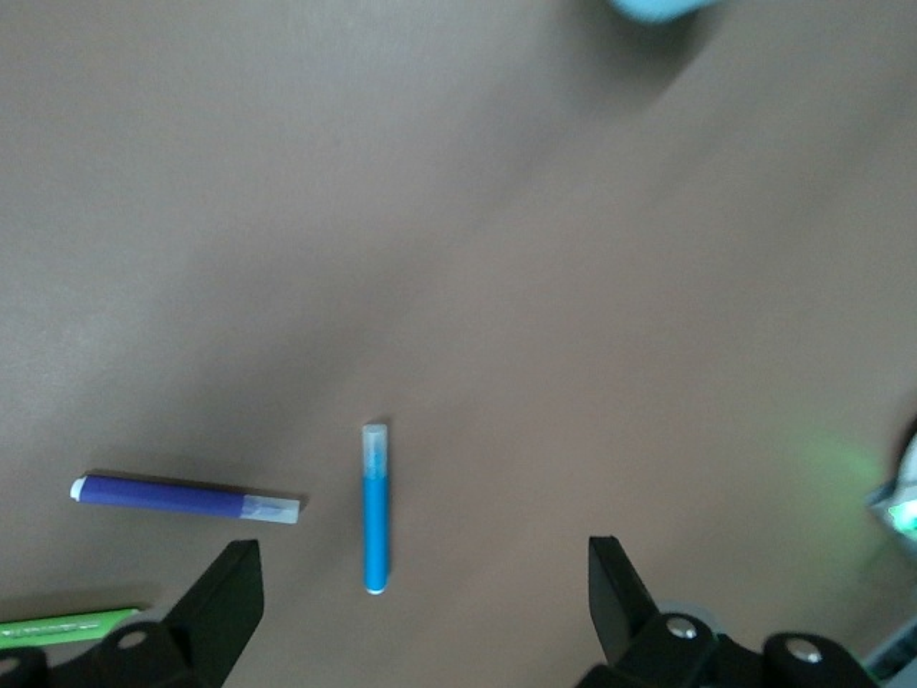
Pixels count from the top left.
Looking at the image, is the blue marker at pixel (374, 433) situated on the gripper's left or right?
left
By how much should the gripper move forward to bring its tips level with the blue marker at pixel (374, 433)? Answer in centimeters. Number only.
19.4
